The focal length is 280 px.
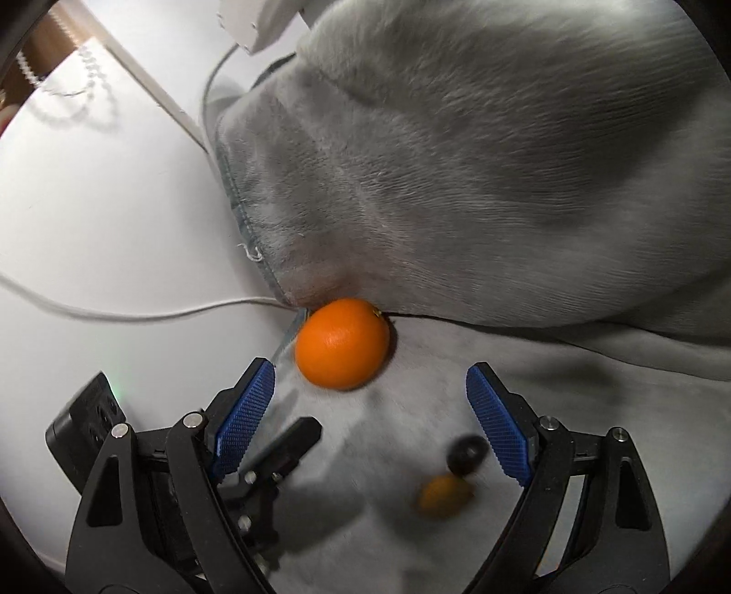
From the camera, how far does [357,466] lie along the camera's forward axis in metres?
0.174

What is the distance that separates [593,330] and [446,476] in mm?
125

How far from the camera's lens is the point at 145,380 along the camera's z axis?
18.4 centimetres

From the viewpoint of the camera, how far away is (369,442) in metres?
0.181

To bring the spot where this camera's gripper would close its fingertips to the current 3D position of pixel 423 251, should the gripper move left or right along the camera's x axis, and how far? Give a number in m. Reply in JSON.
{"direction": "right", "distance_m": 0.028}

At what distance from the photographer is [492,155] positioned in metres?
0.077

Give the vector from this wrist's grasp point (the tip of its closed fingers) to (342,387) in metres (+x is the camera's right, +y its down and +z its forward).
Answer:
(-0.019, 0.036, 0.068)

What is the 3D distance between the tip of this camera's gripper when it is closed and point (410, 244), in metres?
0.066

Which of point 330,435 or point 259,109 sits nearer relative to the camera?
point 259,109

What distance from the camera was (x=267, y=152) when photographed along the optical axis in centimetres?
15.0

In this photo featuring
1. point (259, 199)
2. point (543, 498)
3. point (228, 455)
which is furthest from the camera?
point (259, 199)

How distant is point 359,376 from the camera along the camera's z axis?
192 millimetres

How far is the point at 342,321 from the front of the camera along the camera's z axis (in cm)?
19.1

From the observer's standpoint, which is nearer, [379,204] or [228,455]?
[228,455]

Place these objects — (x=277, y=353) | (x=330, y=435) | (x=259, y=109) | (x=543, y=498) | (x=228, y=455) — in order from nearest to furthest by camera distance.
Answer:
(x=543, y=498) → (x=228, y=455) → (x=259, y=109) → (x=330, y=435) → (x=277, y=353)

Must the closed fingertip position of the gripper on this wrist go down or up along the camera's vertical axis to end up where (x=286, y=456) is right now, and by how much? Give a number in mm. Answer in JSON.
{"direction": "down", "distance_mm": 51}

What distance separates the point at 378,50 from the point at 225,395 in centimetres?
12.1

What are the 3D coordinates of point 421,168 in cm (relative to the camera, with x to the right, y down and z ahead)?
(2.2, -4.8, 10.5)

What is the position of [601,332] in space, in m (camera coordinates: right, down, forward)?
(0.143, 0.027, 0.126)

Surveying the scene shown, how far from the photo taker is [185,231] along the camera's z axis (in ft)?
0.668

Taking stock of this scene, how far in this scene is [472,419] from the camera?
0.506ft

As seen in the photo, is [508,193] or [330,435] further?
[330,435]

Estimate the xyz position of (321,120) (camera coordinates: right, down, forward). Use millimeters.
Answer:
(-21, -78, 112)

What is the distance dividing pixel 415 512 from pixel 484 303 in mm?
138

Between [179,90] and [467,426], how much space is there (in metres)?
0.344

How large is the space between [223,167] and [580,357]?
275 mm

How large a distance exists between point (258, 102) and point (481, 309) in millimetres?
175
